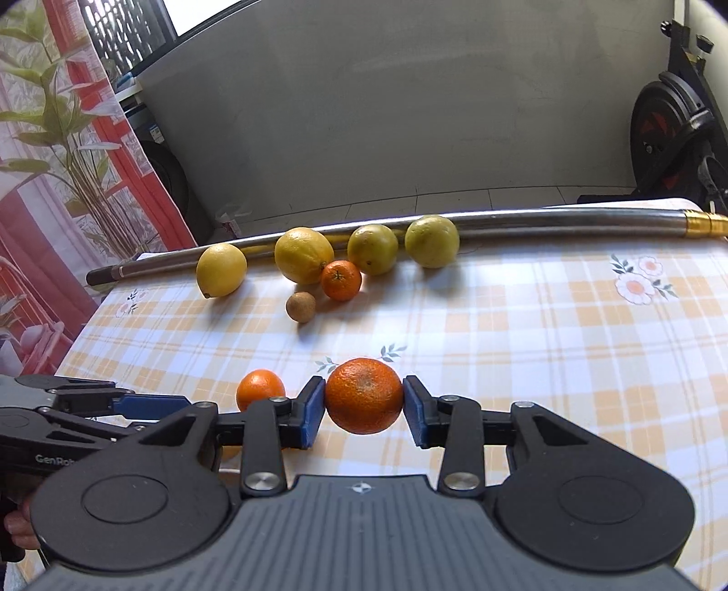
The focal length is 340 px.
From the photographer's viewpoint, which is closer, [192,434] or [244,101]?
[192,434]

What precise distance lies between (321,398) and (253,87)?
1409mm

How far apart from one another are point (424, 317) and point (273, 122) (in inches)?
50.89

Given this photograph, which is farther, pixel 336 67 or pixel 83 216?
pixel 336 67

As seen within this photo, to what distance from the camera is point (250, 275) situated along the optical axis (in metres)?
0.379

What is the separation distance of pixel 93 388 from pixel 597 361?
354 mm

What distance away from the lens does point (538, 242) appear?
11.20 inches

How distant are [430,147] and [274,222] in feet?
2.594

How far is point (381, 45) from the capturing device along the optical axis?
36.60 inches

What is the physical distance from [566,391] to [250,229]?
62.46 inches

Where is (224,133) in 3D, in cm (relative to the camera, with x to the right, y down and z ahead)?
(-61.6, -74.8, 129.7)

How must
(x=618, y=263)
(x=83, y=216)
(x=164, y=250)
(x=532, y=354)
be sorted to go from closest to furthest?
(x=532, y=354)
(x=618, y=263)
(x=83, y=216)
(x=164, y=250)

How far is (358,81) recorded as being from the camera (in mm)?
1048

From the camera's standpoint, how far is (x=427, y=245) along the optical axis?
0.275 metres

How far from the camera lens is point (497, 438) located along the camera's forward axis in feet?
0.282

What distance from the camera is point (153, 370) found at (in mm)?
310

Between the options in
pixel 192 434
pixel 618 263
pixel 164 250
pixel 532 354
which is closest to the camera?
pixel 192 434

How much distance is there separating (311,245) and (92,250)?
0.779 m

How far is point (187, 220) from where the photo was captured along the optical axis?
4.872ft

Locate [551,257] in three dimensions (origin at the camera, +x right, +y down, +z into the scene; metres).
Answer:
(0.168, -0.039, 0.267)

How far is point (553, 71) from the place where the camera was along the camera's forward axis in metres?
0.831

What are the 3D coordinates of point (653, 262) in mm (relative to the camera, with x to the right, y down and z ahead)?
(264, -36, 223)

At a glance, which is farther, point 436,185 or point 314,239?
point 436,185
